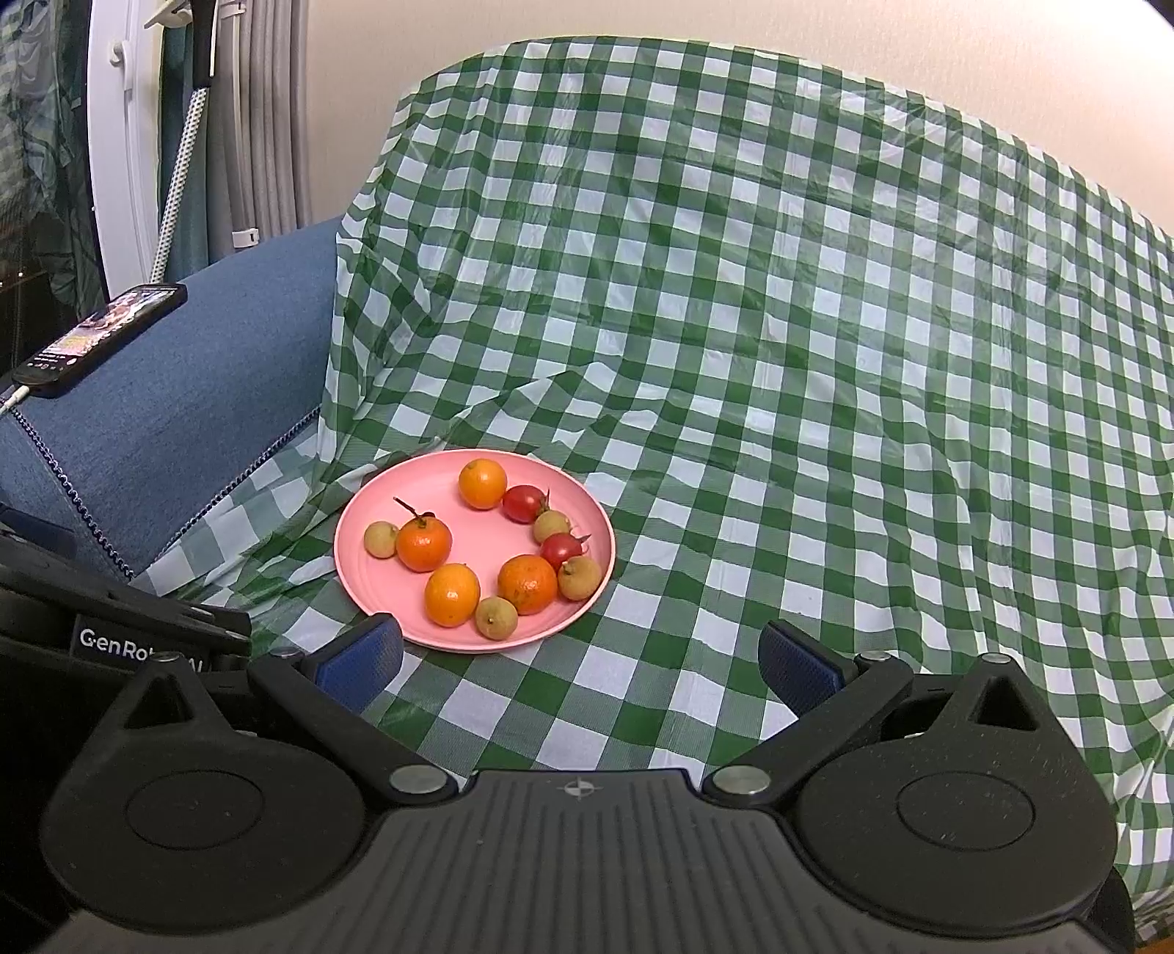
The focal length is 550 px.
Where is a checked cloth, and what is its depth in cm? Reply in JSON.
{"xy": [808, 366], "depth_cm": 56.9}
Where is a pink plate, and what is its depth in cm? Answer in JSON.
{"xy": [367, 580], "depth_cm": 35.5}
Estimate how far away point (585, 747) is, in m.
0.288
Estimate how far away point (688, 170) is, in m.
0.581
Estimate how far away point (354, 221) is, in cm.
52.1
